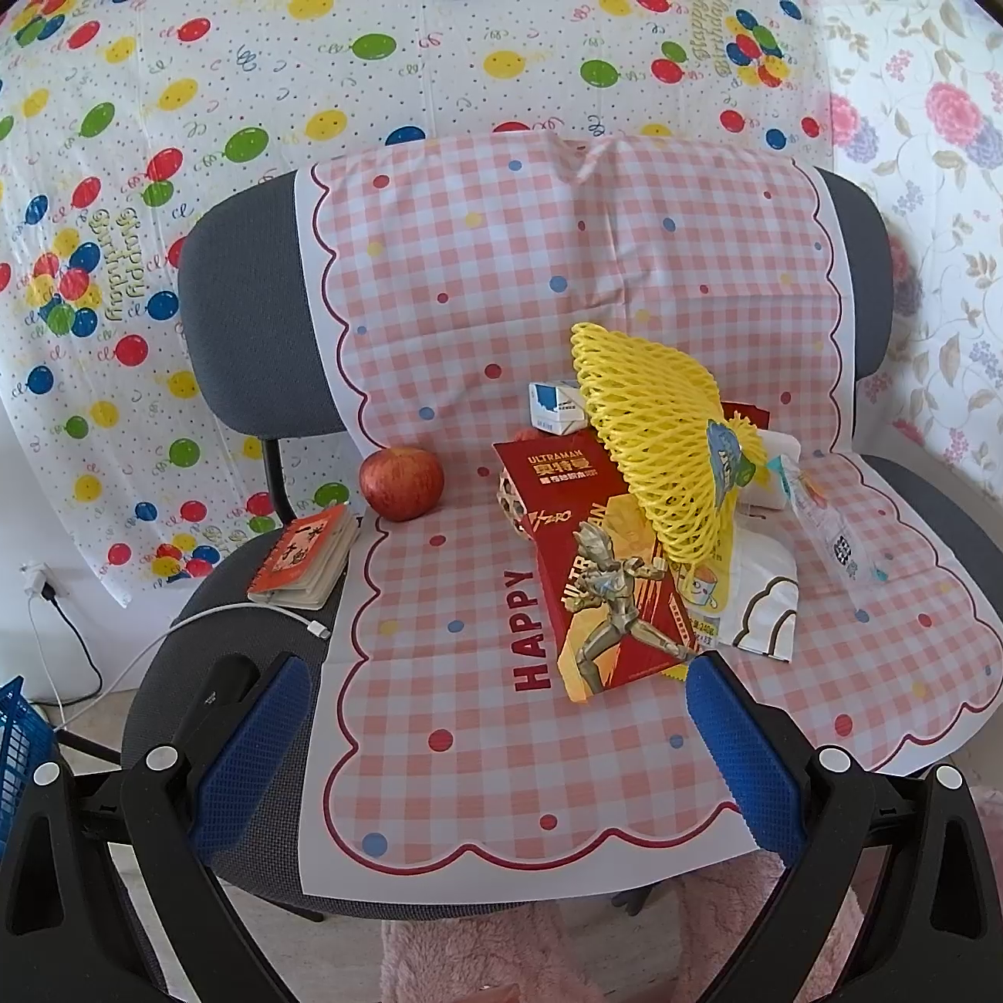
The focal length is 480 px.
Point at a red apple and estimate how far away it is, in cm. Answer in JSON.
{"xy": [403, 483], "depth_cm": 43.0}
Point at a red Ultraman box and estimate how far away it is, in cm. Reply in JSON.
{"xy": [599, 572], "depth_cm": 28.6}
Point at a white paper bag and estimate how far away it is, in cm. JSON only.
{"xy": [761, 602], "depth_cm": 29.9}
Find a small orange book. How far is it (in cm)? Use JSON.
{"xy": [302, 560], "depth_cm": 37.5}
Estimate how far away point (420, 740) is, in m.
0.269
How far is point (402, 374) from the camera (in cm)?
41.8
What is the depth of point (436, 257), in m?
0.366
